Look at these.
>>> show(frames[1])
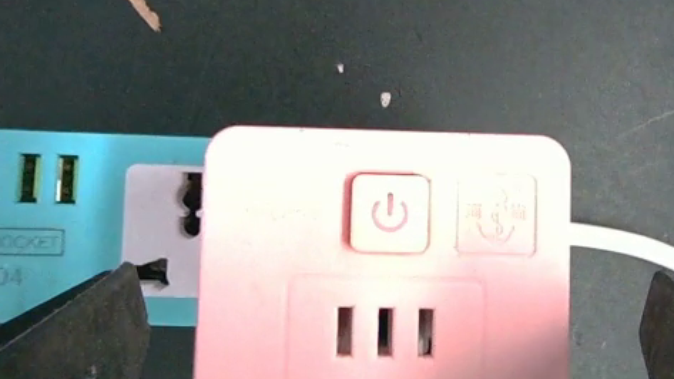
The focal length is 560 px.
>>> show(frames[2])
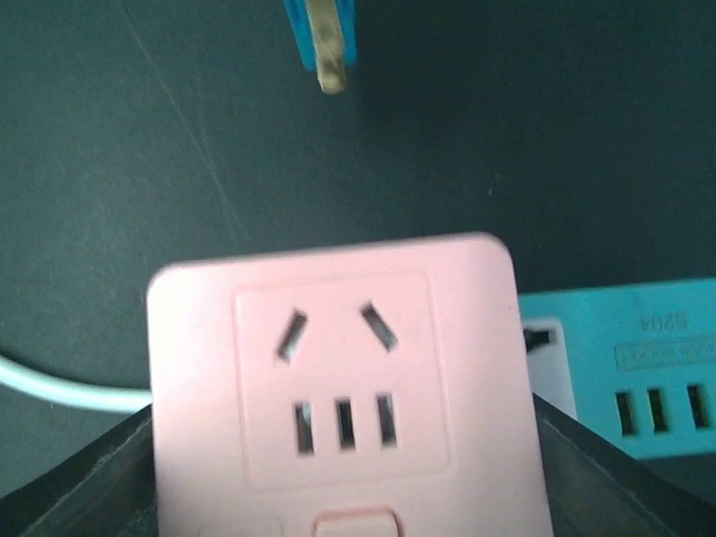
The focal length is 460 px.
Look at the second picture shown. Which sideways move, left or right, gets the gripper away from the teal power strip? Left
